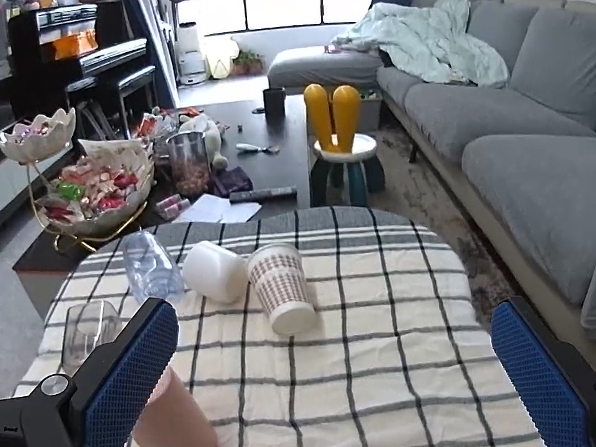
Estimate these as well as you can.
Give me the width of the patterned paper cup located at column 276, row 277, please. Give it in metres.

0.057 metres

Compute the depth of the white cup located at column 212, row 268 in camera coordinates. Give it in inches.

17.4 inches

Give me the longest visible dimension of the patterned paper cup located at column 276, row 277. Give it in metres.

0.104 metres

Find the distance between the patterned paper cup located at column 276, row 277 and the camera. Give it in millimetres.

421 millimetres

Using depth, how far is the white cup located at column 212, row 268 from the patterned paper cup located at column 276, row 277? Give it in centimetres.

8.2 centimetres

